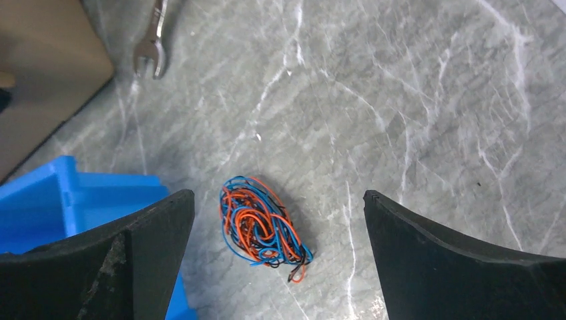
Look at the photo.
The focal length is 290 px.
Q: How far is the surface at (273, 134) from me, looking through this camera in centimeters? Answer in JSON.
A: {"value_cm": 29.3}
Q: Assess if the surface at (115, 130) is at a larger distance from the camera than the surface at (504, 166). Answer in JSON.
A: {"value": true}
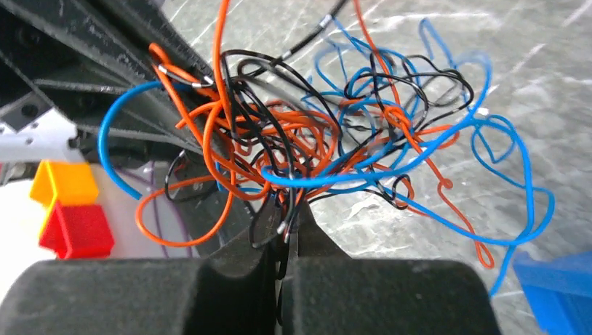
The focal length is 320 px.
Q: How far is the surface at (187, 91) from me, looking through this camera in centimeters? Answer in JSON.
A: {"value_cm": 10.3}
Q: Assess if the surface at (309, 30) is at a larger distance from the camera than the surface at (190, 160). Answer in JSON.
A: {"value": false}
